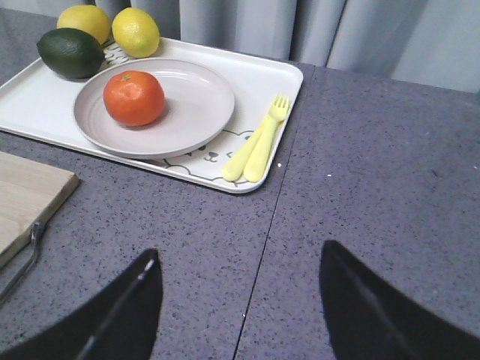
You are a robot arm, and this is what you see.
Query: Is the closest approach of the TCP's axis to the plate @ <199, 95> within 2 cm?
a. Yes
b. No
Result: b. No
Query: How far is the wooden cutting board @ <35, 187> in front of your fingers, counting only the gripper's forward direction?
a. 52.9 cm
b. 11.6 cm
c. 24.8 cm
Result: c. 24.8 cm
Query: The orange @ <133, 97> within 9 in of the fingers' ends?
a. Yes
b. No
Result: b. No
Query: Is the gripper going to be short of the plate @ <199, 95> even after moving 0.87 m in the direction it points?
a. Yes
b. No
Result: b. No
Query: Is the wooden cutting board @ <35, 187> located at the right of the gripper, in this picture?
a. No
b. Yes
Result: a. No
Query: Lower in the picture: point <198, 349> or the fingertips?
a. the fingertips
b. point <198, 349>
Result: b. point <198, 349>
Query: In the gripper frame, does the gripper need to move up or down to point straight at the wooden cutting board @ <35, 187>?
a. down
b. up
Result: a. down
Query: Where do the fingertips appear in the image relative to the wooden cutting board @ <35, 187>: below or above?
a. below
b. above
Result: a. below
